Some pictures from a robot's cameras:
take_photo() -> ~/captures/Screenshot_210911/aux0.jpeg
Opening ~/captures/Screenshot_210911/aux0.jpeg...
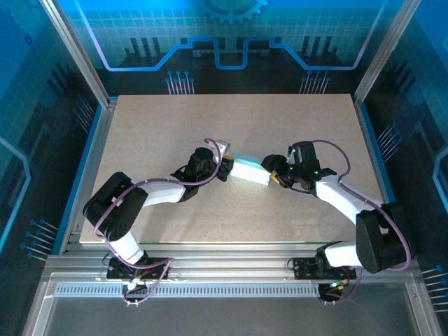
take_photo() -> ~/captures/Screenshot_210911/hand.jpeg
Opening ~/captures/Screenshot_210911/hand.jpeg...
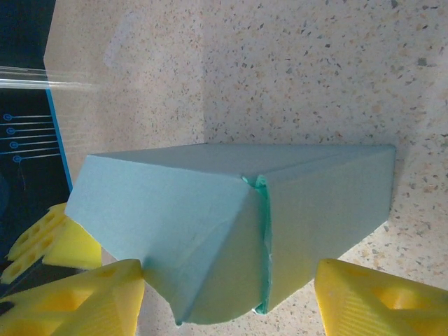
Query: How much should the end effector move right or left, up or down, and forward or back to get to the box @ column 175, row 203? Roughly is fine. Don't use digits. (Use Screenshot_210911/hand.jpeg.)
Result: Left: two centimetres, up: two centimetres and forward: one centimetre
